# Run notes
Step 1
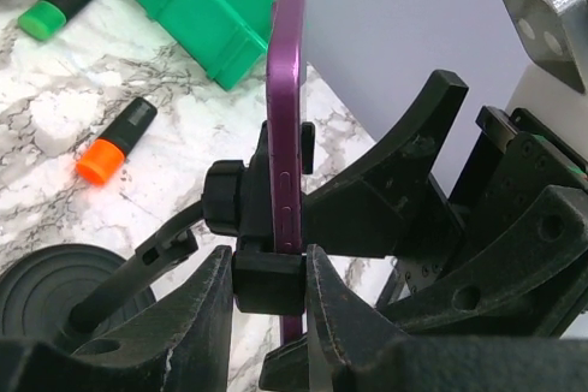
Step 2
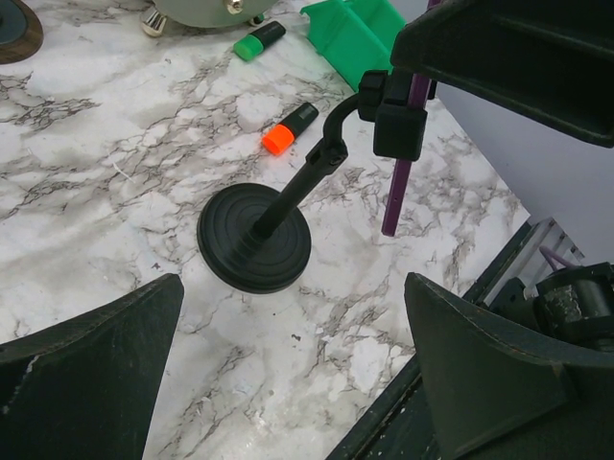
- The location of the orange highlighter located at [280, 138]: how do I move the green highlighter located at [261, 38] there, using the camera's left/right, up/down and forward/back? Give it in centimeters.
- 3.0 centimetres to the right, 14.7 centimetres down, 6.4 centimetres back
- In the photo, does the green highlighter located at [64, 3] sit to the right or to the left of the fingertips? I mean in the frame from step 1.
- left
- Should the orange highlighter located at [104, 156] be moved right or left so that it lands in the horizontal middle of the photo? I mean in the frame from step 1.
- right
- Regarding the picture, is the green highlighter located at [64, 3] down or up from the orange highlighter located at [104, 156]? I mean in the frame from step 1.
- up
